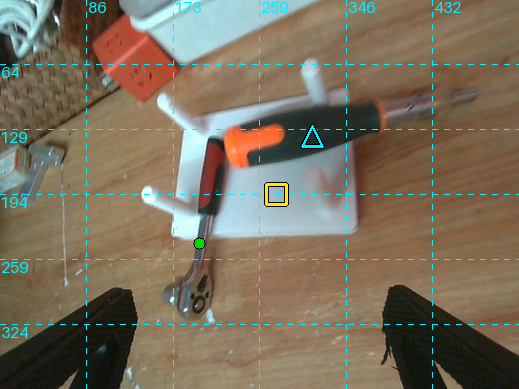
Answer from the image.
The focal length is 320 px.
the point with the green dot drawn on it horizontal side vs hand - left
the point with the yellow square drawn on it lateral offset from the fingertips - 0.5 inches right
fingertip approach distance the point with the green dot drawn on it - 5.5 inches
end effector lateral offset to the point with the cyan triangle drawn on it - 1.4 inches right
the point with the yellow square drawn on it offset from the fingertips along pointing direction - 6.2 inches
